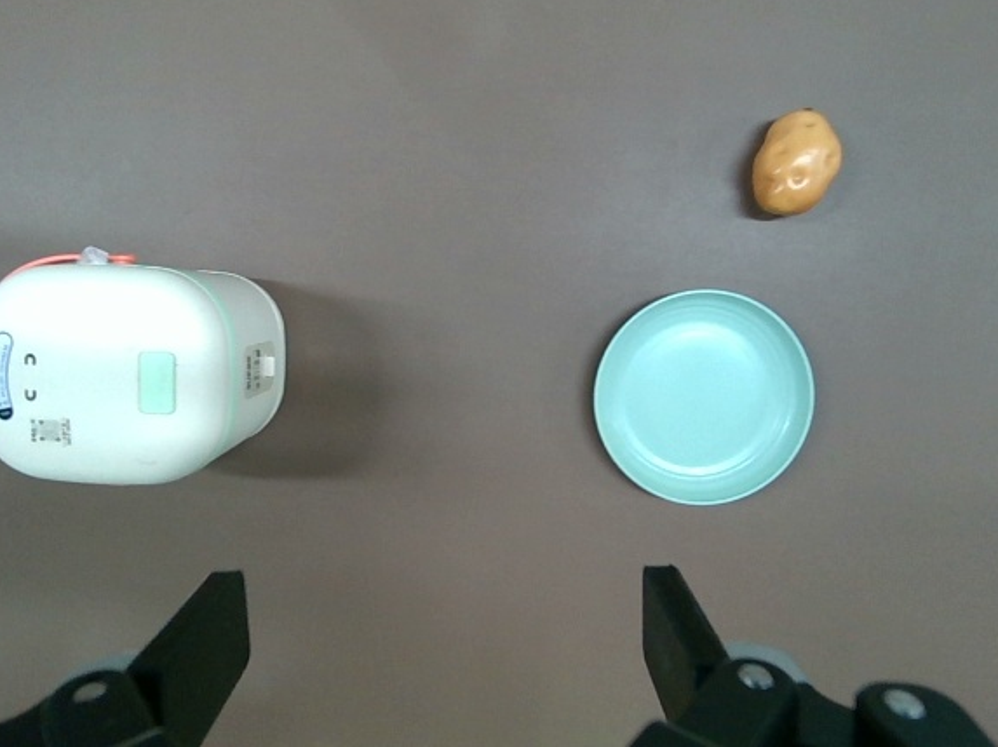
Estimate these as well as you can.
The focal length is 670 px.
Relative to the cooker, the gripper is on the right.
From the jaws, the button is off to the left as seen in the photo.
